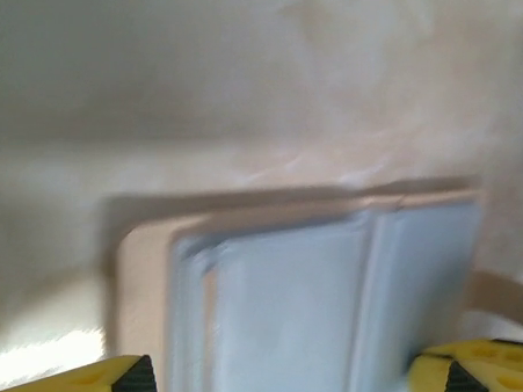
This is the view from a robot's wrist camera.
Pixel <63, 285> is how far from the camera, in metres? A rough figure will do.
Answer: The depth is 0.11 m.
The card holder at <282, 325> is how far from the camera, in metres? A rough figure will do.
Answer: The depth is 0.15 m.
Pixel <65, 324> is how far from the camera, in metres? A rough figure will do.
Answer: The depth is 0.11 m.
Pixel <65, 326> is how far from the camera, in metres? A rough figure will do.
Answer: The depth is 0.11 m.
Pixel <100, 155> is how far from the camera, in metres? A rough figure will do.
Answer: The depth is 0.11 m.
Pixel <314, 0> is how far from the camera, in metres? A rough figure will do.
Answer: The depth is 0.13 m.
